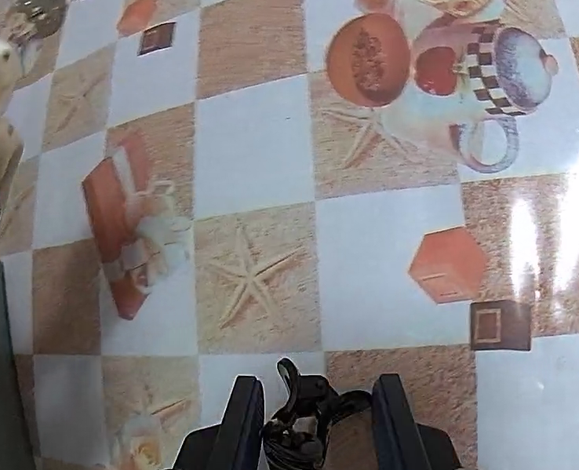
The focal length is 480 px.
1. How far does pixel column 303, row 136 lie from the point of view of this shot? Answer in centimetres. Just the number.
22.5
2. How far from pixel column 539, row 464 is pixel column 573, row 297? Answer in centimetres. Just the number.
7.0
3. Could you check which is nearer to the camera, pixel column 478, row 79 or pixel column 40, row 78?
pixel column 478, row 79
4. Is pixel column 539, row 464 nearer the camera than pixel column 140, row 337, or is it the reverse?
pixel column 539, row 464
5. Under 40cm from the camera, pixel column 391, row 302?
Yes.
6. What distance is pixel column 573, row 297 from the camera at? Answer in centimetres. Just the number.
16.9
